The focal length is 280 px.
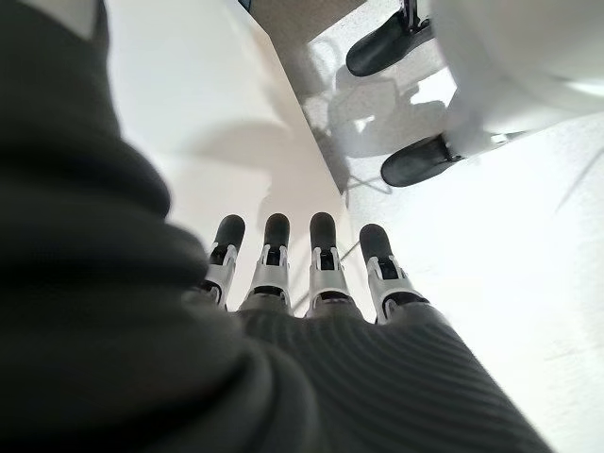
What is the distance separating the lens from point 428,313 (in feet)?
0.261

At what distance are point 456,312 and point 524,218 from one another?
0.595 feet

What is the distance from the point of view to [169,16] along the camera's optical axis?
0.780ft

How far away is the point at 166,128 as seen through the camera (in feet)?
0.576

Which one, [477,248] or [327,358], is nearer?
[327,358]

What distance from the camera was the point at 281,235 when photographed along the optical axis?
0.133 m

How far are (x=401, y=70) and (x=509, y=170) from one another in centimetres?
24.0

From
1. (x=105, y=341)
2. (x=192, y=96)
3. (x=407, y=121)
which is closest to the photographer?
(x=105, y=341)

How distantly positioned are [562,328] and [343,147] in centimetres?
44.7

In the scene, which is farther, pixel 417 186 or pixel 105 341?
pixel 417 186

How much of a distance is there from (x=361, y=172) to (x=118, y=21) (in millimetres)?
427

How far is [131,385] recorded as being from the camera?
0.044m

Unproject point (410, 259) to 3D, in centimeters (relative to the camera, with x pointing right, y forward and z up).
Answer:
(23.3, 48.9, -5.6)

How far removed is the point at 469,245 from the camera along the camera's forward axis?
0.460 meters

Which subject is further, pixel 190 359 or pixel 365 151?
pixel 365 151

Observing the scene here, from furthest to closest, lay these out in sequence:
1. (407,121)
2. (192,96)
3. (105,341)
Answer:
(407,121) > (192,96) > (105,341)

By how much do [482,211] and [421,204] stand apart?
9.1 centimetres

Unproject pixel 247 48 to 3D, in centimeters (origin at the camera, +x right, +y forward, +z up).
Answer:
(-3.8, 37.7, 23.9)

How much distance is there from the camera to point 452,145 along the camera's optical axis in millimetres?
402

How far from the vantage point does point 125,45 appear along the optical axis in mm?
175

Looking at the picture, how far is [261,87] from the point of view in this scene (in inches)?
14.25

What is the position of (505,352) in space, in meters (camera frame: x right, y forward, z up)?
(0.361, 0.435, -0.198)

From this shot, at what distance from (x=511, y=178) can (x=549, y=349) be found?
268mm
